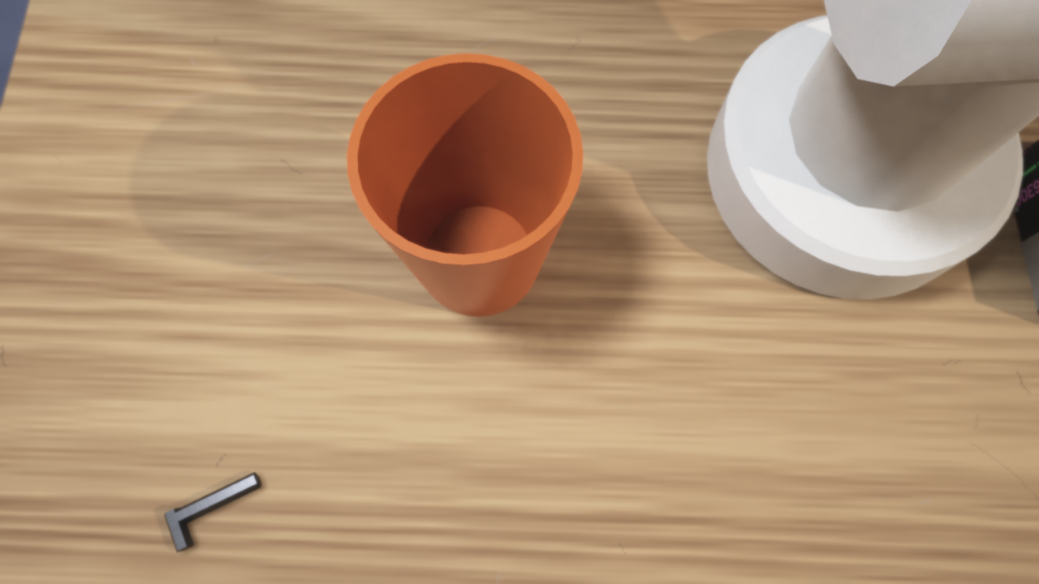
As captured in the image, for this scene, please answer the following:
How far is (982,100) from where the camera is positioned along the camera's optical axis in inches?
7.97

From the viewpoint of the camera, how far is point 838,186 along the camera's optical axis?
0.265 meters

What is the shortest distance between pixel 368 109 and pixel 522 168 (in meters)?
0.064

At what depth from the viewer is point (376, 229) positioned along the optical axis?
0.690 ft

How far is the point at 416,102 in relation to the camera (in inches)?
9.31

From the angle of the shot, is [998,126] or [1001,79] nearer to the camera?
[1001,79]

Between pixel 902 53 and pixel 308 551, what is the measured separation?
0.771ft

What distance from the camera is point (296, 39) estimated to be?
33.0 centimetres

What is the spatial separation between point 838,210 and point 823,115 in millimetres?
36

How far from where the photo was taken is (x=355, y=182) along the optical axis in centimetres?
21.5

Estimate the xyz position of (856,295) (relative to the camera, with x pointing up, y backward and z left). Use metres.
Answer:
(-0.001, -0.286, -0.127)

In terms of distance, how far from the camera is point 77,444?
0.276 meters

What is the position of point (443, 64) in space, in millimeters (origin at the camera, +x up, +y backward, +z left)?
(68, -227, 23)

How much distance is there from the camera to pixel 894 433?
10.96 inches

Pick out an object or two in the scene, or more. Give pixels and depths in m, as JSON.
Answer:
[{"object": "cup", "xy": [467, 175], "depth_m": 0.281}]

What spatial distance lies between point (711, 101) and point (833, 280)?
3.71 inches

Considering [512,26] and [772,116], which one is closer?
[772,116]
